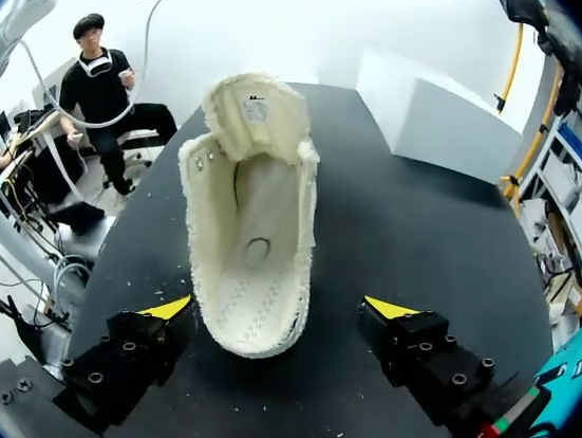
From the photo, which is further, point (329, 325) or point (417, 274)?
point (417, 274)

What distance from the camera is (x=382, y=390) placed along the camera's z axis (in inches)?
5.09

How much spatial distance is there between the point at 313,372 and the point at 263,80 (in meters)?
0.223

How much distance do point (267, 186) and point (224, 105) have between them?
110 millimetres

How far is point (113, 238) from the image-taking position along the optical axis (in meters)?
0.200

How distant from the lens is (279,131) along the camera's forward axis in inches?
6.83

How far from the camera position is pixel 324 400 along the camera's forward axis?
4.95 inches

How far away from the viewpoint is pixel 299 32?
1.028 m

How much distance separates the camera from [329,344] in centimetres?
15.6

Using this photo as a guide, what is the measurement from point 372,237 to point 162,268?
216 mm

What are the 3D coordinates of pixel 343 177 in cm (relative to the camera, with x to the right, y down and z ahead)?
(7.0, -5.5, 28.6)

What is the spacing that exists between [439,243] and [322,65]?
1425 mm

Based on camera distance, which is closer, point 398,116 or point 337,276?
point 337,276

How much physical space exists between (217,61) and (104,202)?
1268 mm

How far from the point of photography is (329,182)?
27.7 cm

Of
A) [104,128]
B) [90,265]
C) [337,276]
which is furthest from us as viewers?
[104,128]

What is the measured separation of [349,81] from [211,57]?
942mm

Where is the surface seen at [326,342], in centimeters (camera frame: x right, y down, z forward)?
(3.0, 9.8, 15.8)

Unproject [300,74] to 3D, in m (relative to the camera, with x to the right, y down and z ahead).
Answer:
(0.074, -0.963, 1.266)

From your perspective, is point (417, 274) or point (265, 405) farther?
point (417, 274)

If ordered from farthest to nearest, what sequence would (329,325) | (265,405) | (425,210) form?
(425,210) > (329,325) > (265,405)

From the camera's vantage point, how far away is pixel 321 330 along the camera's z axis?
0.164 m

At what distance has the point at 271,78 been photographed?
0.462 ft
